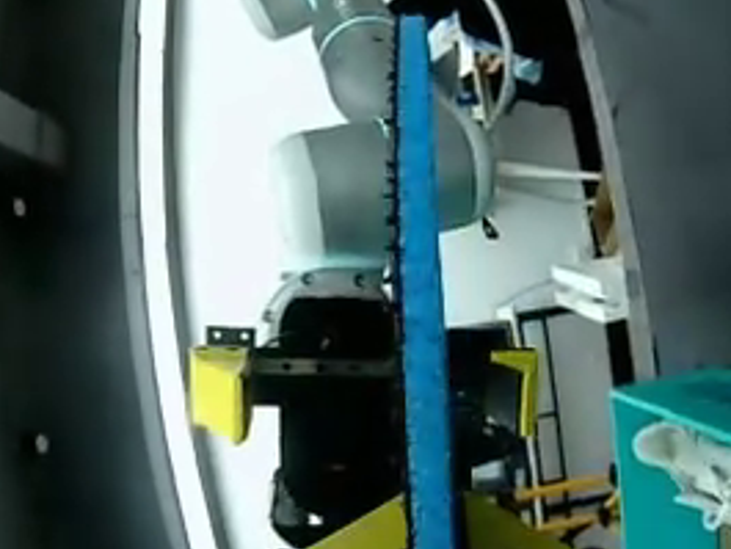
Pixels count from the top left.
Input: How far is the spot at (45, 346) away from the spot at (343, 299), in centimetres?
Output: 331.9 cm.
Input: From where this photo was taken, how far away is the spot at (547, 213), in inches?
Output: 123.6 in.
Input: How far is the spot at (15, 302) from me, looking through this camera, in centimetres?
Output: 282.6 cm.
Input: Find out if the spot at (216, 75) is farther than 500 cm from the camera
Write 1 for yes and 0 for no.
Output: 0
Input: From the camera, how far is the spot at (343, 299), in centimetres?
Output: 29.2 cm.
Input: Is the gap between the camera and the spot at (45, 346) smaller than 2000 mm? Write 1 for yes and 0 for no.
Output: 0
